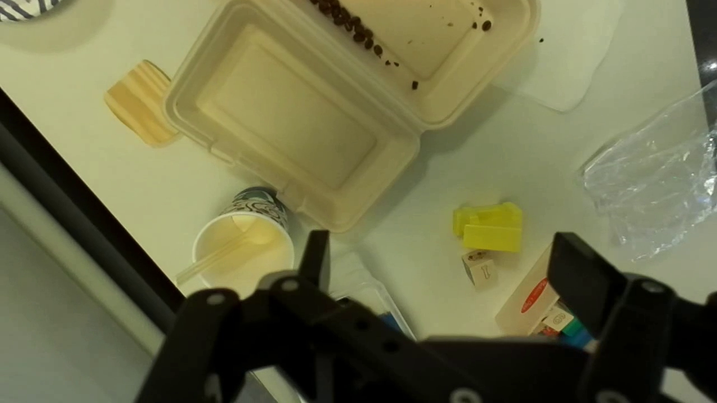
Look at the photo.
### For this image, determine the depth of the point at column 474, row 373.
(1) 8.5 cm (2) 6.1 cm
(1) 8.5 cm

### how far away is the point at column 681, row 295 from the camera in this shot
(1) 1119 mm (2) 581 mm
(2) 581 mm

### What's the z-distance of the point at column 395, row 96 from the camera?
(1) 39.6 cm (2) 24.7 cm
(1) 39.6 cm

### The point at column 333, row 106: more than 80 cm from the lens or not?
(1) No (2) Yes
(1) No

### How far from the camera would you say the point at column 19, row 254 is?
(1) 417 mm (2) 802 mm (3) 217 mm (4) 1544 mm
(1) 417 mm

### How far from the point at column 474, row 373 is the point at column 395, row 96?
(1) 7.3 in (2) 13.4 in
(2) 13.4 in

